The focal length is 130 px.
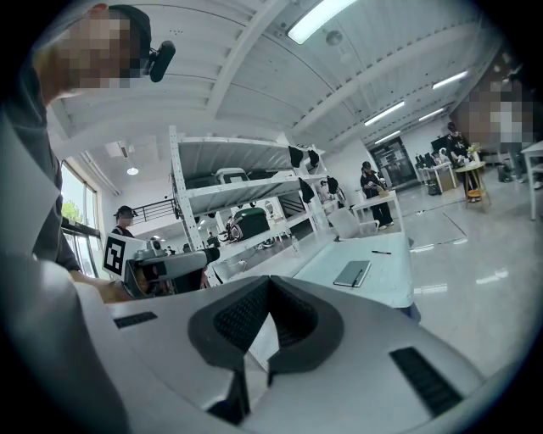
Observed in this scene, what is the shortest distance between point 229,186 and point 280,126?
2240 mm

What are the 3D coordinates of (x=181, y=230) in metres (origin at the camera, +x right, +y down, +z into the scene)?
(-4.343, 0.818, 5.361)

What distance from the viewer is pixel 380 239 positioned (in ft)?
2.68

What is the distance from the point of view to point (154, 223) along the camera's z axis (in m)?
4.52

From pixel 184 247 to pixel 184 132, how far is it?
5447 millimetres

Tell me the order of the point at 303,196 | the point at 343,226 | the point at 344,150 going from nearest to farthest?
the point at 303,196
the point at 343,226
the point at 344,150

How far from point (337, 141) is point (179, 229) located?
7.54m

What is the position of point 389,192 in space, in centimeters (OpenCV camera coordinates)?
(199.9, -36.4, 174.6)

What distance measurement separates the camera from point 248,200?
1622mm

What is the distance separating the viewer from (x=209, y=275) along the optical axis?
2.072 ft

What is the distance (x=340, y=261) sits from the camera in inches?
32.50

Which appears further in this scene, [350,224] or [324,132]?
[324,132]

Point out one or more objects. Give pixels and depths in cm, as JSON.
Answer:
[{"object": "notebook", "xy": [351, 272], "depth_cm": 63.2}]

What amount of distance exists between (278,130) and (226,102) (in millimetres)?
1197

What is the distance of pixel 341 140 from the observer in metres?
3.74

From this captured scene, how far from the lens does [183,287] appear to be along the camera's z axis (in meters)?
0.16

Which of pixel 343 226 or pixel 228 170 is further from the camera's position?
pixel 343 226

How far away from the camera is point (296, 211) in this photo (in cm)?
546.7
